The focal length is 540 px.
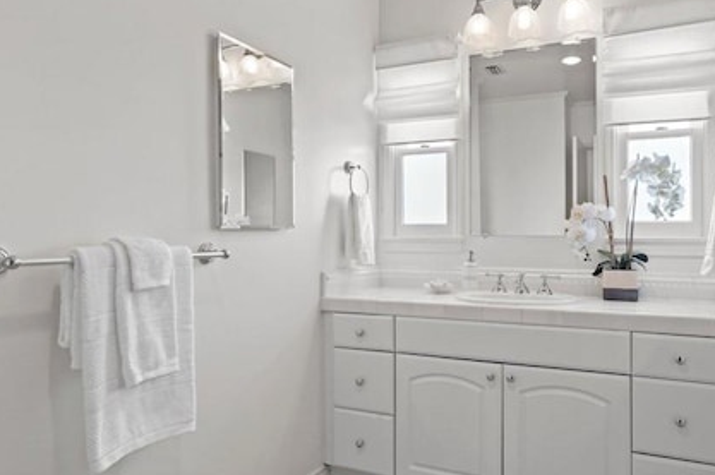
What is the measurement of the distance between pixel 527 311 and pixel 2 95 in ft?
5.52

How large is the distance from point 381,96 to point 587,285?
1460 millimetres

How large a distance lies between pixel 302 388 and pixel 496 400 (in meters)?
0.83

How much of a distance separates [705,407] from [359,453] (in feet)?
4.63

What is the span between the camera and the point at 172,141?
1.81 metres

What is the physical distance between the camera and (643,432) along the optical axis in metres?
1.78

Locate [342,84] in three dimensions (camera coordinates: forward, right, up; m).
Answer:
(2.71, -0.06, 0.74)

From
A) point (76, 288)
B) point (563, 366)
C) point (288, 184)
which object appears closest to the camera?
point (76, 288)

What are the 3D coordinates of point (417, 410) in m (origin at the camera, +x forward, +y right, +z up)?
(2.25, 0.26, -0.73)

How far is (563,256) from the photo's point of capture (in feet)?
8.27

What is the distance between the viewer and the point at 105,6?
5.27ft

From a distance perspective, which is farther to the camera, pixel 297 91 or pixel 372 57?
pixel 372 57

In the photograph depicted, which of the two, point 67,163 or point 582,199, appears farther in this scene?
point 582,199

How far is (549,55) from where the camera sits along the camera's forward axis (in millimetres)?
2563

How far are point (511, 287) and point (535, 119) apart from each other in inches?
32.7

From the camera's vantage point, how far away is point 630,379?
1.81 m

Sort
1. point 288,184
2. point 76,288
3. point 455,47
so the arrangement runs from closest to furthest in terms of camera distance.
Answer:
1. point 76,288
2. point 288,184
3. point 455,47

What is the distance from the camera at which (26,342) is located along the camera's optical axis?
140cm

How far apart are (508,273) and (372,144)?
3.27 feet

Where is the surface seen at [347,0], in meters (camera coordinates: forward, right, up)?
(2.75, -0.04, 1.17)

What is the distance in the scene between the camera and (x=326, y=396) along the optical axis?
250 cm

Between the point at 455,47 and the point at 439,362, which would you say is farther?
the point at 455,47

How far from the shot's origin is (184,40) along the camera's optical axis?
186cm
